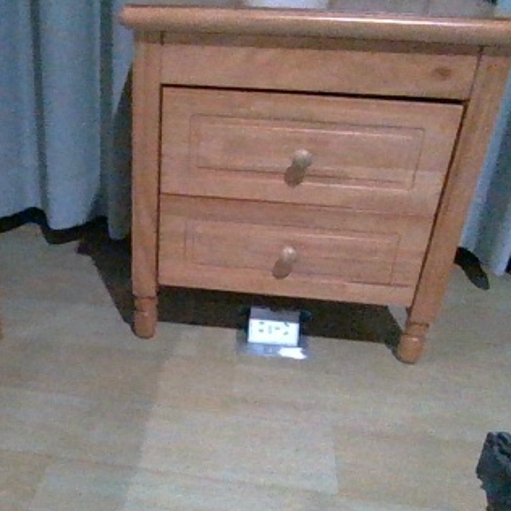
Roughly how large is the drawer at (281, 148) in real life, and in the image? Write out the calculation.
True size ~ 37.2 cm
Edges: (163, 141), (448, 160)
Size in pixels = sqrt((448 - 163)**2 + (160 - 141)**2) = 286 px
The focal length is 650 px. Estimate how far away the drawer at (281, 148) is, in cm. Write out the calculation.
Distance = focal length * true size / size in pixels = 650 * 37.2 / 286 = 84.5 cm
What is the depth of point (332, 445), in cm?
83.4
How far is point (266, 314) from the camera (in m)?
1.041
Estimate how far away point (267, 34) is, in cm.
77.1
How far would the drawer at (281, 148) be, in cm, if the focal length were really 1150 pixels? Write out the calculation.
Distance = focal length * true size / size in pixels = 1150 * 37.2 / 286 = 149.6 cm
